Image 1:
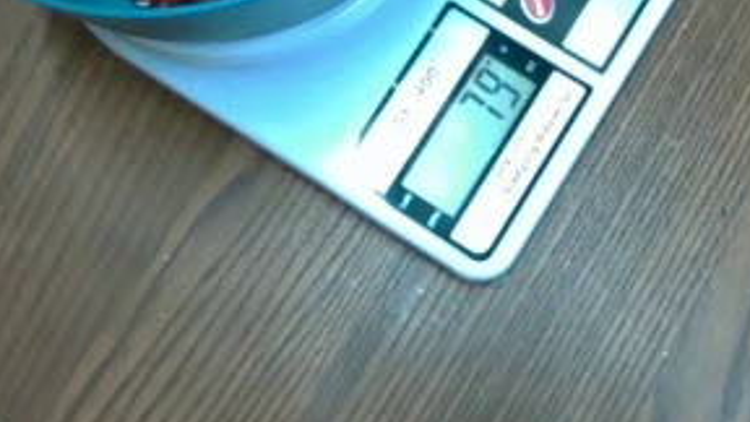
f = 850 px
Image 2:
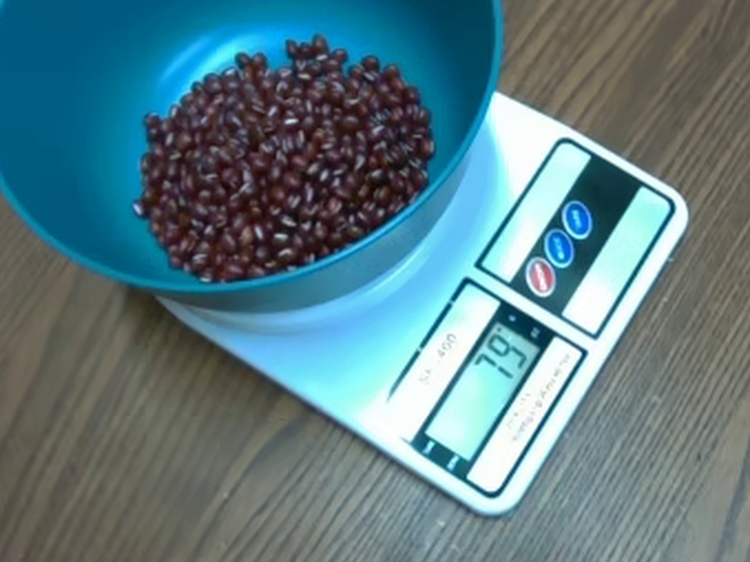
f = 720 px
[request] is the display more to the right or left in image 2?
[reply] right
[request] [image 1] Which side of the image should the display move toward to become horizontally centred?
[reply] left
